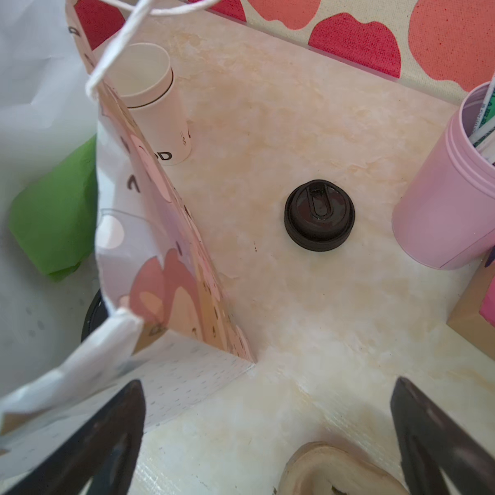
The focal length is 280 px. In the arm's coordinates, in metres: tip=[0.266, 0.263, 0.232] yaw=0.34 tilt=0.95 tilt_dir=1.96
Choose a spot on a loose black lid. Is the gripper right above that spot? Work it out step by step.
Loose black lid: pixel (319, 214)
Where the gripper would land: (279, 395)
Offset right in the picture ≈ 0.052 m
Offset up in the picture ≈ 0.186 m
Picture right, in the arm's axes = (cos(yaw), sin(yaw)) = (cos(0.34), sin(0.34)) = (0.943, 0.333)
Picture up, in the arm's axes = (-sin(yaw), cos(yaw)) = (-0.333, 0.943)
Move = offset right × picture right + offset up × picture up = 0.052 × (0.943, 0.333) + 0.186 × (-0.333, 0.943) = (-0.013, 0.193) m
New position = tip + move = (0.266, 0.263) + (-0.013, 0.193) = (0.253, 0.456) m
Distance to move = √((-0.013)² + 0.193²) = 0.193 m
Lined up (within 0.02 m)? 0.193 ≥ 0.02, so no
